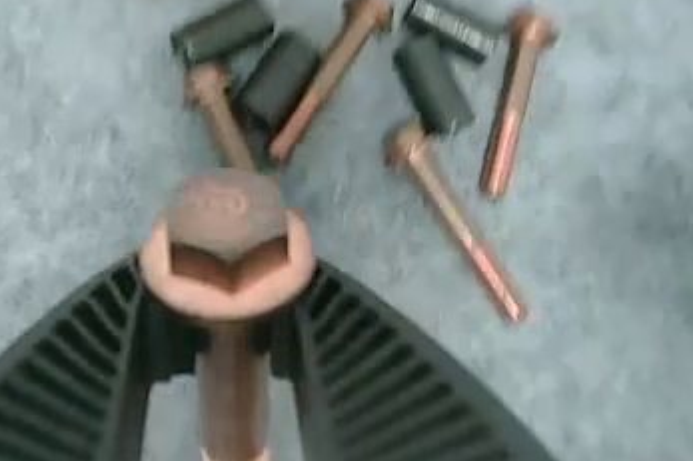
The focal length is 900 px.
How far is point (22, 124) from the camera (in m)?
0.307
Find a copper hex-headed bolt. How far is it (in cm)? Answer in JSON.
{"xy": [534, 32], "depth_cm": 34.5}
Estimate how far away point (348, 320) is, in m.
0.108
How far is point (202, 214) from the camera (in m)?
0.112
